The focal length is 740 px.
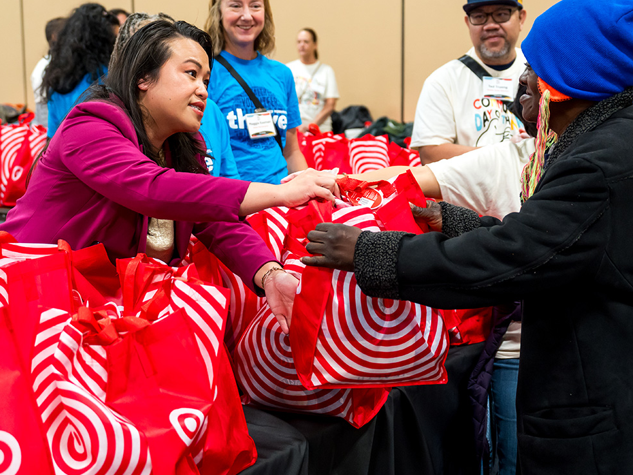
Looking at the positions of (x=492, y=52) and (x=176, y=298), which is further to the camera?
(x=492, y=52)

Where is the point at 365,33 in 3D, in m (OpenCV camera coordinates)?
(0.50, -2.11, 7.70)

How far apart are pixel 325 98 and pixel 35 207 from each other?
579 cm

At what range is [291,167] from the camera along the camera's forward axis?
330cm

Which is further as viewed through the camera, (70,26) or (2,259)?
(70,26)

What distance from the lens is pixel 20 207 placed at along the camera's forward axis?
1.58 m

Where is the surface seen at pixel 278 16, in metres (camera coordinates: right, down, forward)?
(-0.40, -2.36, 7.93)

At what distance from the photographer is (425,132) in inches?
121

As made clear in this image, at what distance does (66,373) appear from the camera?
3.42 ft

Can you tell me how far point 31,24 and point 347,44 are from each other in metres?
4.10

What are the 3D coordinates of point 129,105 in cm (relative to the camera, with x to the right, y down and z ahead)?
(-40, -28, 159)

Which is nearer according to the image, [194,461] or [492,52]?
[194,461]

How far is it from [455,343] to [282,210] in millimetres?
658

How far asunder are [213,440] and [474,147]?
209cm

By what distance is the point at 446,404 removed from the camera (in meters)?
1.95

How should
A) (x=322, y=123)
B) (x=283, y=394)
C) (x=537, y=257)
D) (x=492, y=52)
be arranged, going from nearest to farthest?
(x=537, y=257)
(x=283, y=394)
(x=492, y=52)
(x=322, y=123)

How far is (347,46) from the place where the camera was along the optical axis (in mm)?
7787

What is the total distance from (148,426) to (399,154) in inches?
96.6

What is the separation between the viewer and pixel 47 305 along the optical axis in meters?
1.21

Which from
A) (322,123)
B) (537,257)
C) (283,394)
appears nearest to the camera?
(537,257)

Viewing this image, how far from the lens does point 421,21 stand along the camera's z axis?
24.3ft

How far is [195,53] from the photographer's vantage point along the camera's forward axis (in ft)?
5.30

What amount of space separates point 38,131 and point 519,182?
8.86 feet
